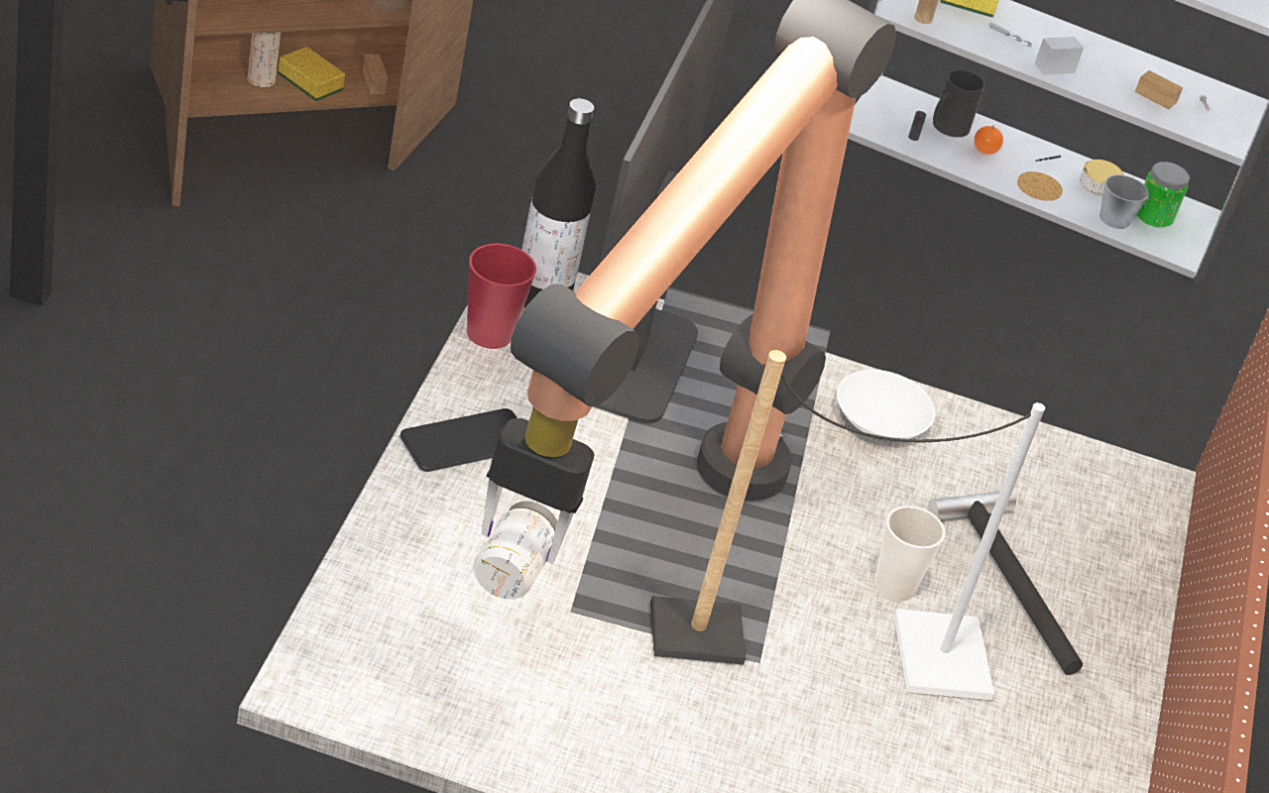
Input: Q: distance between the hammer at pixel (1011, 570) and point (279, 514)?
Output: I'd say 1.37 metres.
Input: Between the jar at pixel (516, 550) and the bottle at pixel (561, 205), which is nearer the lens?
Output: The nearer one is the jar.
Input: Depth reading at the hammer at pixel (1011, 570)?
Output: The hammer at pixel (1011, 570) sits about 2.95 metres away.
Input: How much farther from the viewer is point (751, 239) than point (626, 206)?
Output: About 1.97 metres further away.
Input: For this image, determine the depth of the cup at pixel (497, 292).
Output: I'd say 3.05 metres.
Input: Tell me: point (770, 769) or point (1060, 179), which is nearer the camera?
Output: Pretty sure it's point (770, 769).
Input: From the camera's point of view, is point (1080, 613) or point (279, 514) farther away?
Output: That's point (279, 514).
